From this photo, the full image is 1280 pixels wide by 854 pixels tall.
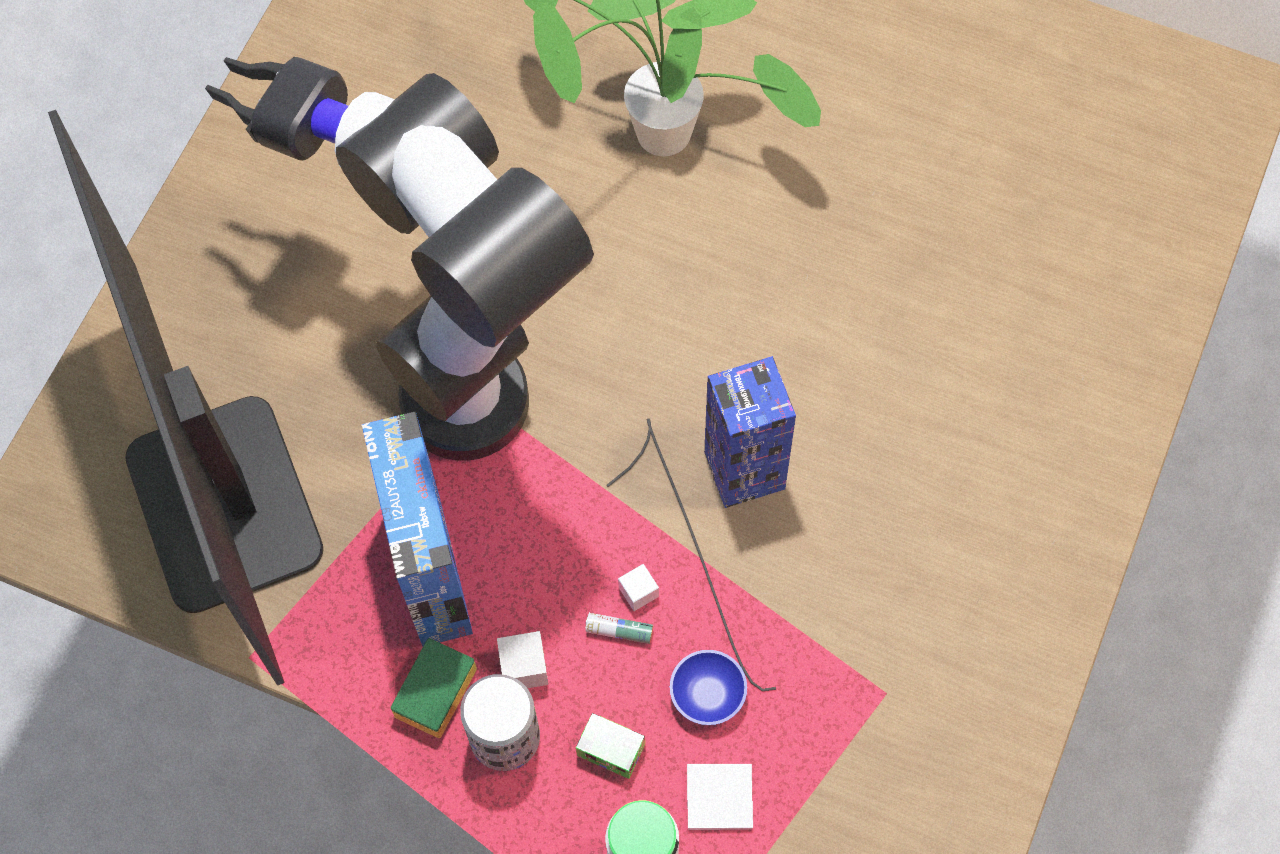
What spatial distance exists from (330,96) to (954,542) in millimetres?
813

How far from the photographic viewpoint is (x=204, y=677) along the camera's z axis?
118.23 inches

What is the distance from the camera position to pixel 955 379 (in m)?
2.280

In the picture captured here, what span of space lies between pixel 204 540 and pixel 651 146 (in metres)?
0.847

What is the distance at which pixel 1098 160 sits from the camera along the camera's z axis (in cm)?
239.0

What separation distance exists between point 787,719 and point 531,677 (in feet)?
0.892

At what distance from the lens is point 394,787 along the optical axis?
2934mm

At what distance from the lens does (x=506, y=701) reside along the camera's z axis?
2.026 m

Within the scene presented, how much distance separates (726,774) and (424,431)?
19.59 inches

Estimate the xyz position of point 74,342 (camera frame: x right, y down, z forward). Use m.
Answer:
(-0.644, -0.096, 2.312)

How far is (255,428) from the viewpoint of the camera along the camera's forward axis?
2256mm

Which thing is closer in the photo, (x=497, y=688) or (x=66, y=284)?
(x=497, y=688)

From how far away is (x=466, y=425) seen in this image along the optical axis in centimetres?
222.7

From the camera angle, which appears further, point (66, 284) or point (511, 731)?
point (66, 284)

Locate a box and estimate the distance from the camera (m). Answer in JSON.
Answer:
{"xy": [416, 528], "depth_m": 1.976}

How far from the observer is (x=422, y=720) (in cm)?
209.6

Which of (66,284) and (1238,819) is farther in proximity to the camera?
(66,284)

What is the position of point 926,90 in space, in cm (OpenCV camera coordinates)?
(34.3, -40.3, 243.1)
